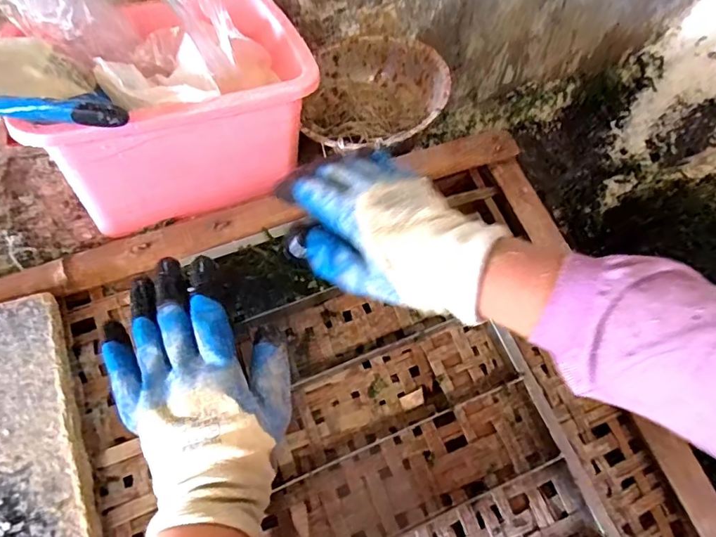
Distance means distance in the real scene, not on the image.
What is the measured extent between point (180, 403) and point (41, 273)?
204mm

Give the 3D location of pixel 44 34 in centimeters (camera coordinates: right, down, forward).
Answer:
(-29.5, -22.1, 46.8)

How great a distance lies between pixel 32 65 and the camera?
423 mm

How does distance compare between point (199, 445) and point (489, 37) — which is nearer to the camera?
point (199, 445)

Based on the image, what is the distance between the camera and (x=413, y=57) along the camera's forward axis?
655 millimetres

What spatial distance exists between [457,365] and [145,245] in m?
0.289

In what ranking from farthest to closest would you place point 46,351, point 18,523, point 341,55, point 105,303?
1. point 341,55
2. point 105,303
3. point 46,351
4. point 18,523

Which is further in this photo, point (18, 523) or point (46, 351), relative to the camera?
point (46, 351)

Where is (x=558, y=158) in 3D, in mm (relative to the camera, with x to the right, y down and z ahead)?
(328, -180, 804)

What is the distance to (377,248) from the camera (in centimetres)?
32.3

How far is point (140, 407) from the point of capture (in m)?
0.326

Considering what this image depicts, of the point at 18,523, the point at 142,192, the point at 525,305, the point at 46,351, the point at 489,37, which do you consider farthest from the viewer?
the point at 489,37

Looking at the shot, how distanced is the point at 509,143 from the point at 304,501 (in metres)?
0.378

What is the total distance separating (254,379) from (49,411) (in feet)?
0.489

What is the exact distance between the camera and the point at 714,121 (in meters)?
0.856

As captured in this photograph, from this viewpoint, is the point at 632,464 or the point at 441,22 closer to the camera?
the point at 632,464

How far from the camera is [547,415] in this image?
15.13 inches

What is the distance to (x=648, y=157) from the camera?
79.4 cm

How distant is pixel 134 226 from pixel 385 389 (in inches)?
12.26

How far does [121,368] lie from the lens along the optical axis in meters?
0.340

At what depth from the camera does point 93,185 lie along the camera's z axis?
462mm

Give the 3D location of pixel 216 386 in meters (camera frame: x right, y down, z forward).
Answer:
(-0.092, 0.077, 0.322)

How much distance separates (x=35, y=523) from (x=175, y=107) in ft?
1.067
